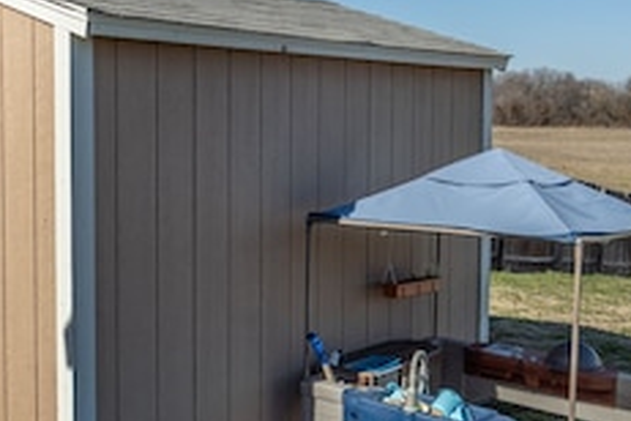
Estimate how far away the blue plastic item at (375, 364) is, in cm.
527.9
